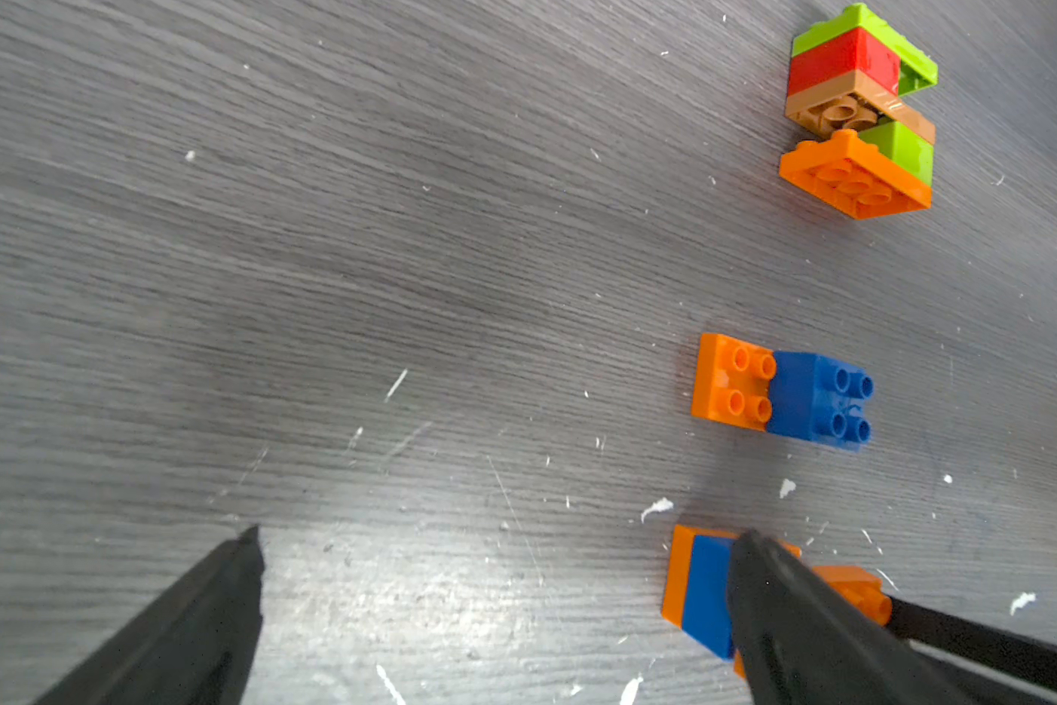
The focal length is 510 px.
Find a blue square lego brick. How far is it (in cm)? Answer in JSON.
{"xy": [823, 390], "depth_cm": 19.5}
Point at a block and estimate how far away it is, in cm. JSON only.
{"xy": [733, 365], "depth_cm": 19.5}
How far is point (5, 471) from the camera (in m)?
0.113
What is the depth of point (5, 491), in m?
0.112
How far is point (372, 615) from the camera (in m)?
0.145
